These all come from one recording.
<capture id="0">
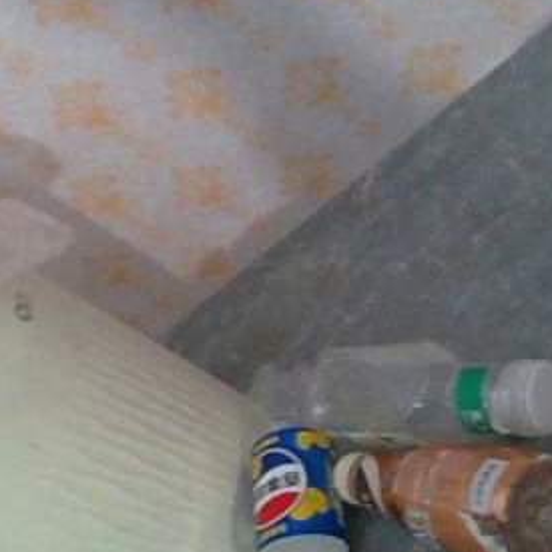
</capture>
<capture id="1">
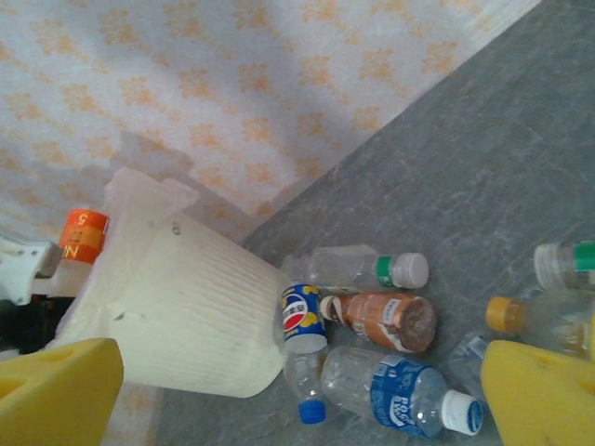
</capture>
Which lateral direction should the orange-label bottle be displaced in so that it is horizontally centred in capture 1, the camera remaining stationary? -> left
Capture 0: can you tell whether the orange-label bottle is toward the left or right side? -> right
